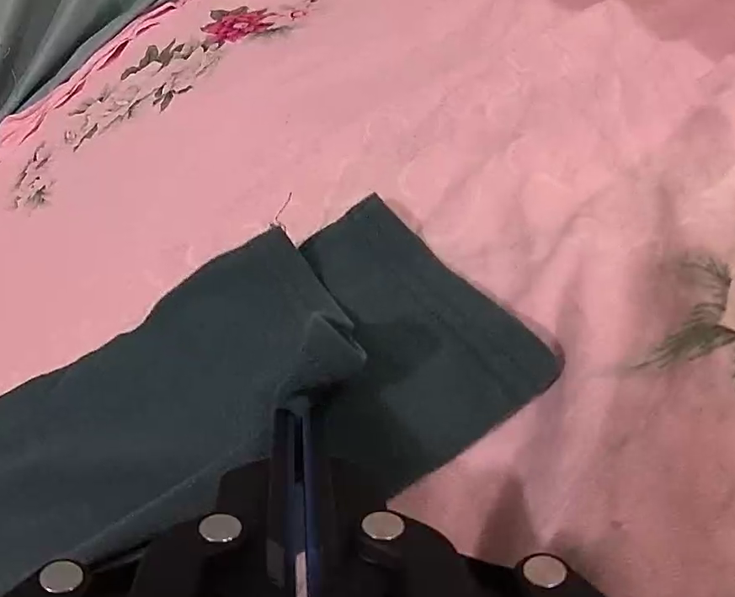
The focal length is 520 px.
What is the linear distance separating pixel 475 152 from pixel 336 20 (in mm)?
257

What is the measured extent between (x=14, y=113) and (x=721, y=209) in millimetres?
815

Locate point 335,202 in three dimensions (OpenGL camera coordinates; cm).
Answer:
(-1.3, 4.1, -22.0)

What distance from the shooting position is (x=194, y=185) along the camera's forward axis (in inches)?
11.13

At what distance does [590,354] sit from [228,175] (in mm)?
218

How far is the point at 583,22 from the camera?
0.234m

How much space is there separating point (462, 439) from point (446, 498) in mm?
16

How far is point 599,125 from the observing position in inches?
7.35

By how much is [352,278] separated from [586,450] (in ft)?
0.316

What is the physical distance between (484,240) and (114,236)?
225 millimetres

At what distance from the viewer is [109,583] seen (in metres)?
0.064

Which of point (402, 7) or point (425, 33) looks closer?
point (425, 33)

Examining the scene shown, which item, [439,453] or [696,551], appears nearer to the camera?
[696,551]

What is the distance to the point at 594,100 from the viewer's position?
197 millimetres

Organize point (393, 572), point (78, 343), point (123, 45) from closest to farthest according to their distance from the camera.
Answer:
point (393, 572), point (78, 343), point (123, 45)

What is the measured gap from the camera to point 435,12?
13.01 inches

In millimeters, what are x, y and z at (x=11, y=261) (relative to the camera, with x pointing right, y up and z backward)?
(-290, 30, -352)

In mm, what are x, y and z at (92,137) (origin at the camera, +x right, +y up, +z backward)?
(-261, 156, -431)

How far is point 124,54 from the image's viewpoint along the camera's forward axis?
0.543 meters

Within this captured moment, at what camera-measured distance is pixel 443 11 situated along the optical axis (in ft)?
1.073

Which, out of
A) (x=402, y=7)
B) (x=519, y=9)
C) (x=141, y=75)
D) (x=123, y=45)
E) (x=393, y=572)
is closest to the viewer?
(x=393, y=572)

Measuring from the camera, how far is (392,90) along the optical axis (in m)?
0.272

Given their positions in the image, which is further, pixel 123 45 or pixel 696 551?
pixel 123 45
